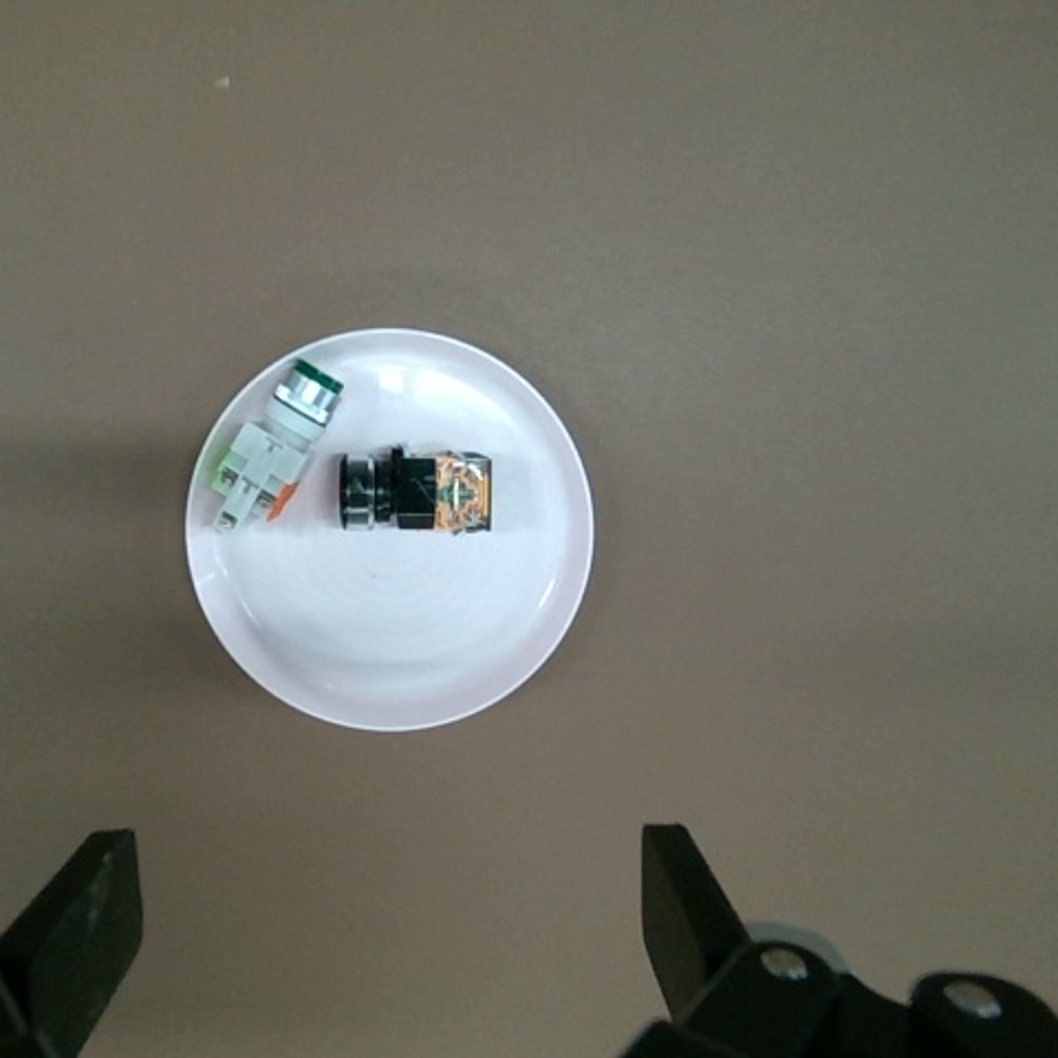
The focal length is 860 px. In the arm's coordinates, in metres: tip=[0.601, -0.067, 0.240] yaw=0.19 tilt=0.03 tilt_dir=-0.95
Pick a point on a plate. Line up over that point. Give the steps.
Plate: at (384, 629)
Going straight down, the gripper lands at: (411, 584)
Offset right in the picture ≈ -0.013 m
Offset up in the picture ≈ -0.022 m
Picture right, in the arm's axes = (cos(yaw), sin(yaw)) = (cos(0.19), sin(0.19)) = (0.982, 0.189)
Picture up, in the arm's axes = (-sin(yaw), cos(yaw)) = (-0.189, 0.982)
Move = offset right · picture right + offset up · picture up = -0.013 · (0.982, 0.189) + (-0.022) · (-0.189, 0.982) = (-0.009, -0.024) m
Target = tip + move = (0.601, -0.067) + (-0.009, -0.024) = (0.592, -0.091) m
Length of the move = √((-0.009)² + (-0.024)²) = 0.026 m
Lined up already (within 0.02 m)? 0.026 ≥ 0.02, so no
